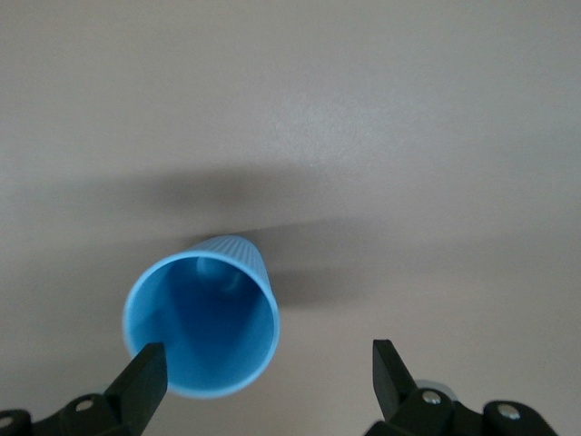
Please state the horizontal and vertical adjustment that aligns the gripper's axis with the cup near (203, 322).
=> Left 53mm, down 25mm
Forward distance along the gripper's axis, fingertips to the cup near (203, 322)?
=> 89mm
